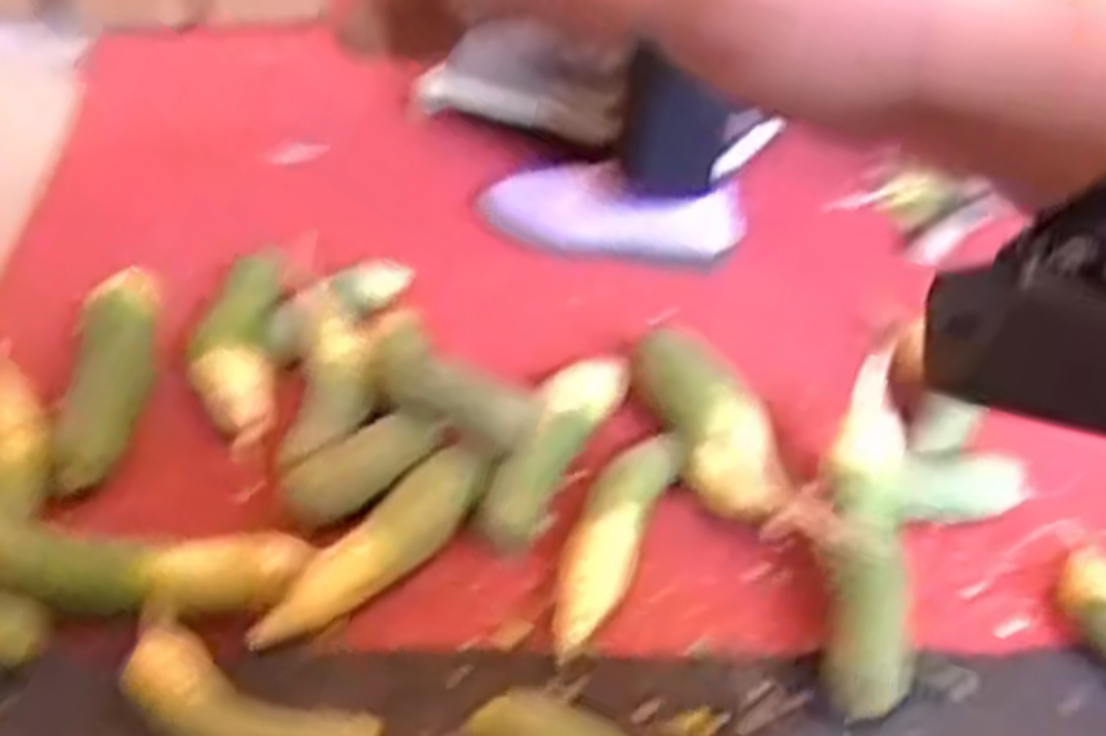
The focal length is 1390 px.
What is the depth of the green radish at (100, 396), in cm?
114.2
